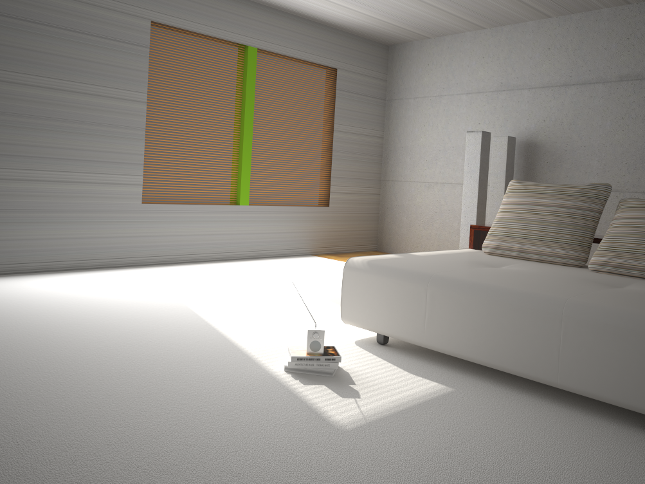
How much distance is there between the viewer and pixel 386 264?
11.7 ft

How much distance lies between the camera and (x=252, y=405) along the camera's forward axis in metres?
2.58

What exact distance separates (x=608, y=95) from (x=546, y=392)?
4.56 m

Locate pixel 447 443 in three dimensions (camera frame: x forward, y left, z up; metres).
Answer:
(2.33, -0.50, -0.79)

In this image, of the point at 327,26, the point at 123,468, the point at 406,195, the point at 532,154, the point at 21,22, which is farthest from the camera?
the point at 406,195

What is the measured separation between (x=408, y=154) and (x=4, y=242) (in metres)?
5.33

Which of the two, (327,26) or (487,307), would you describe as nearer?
(487,307)

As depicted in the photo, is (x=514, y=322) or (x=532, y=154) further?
(x=532, y=154)

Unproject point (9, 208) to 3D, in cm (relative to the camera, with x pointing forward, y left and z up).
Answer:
(515, 283, 31)

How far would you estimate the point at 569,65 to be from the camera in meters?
6.53

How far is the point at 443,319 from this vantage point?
321 centimetres

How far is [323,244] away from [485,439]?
5.67 metres

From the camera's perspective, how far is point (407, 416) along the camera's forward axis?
2.56 meters

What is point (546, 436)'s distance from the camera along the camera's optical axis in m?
2.45

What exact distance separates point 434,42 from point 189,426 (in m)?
6.91

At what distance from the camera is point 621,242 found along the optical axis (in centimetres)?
368

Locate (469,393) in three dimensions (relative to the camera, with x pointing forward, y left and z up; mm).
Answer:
(2891, -728, -748)

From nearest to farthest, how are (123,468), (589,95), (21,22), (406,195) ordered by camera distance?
1. (123,468)
2. (21,22)
3. (589,95)
4. (406,195)

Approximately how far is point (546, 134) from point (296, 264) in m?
3.40

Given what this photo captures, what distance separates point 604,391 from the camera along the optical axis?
2605 millimetres

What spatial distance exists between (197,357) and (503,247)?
239cm

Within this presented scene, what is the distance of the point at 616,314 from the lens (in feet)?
8.43
